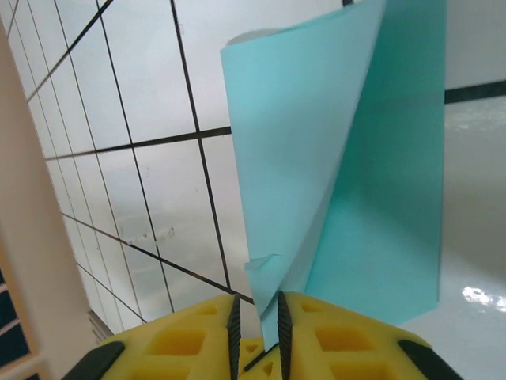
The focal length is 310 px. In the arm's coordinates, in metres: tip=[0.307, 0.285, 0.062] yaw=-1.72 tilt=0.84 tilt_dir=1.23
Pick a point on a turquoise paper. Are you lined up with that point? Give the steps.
Turquoise paper: pixel (334, 95)
Where the gripper would land if lowered vertically: (347, 253)
Error right in the picture ≈ -0.008 m
Error up in the picture ≈ 0.059 m
Picture right, in the arm's axes = (cos(yaw), sin(yaw)) = (cos(-1.72), sin(-1.72)) = (-0.149, -0.989)
Picture up, in the arm's axes = (-sin(yaw), cos(yaw)) = (0.989, -0.149)
Move = error right × picture right + error up × picture up = -0.008 × (-0.149, -0.989) + 0.059 × (0.989, -0.149) = (0.060, -0.001) m
New position = tip + move = (0.307, 0.285) + (0.060, -0.001) = (0.367, 0.284) m
Length of the move = √(0.060² + (-0.001)²) = 0.060 m
Lined up (within 0.02 m)? 0.060 ≥ 0.02, so no
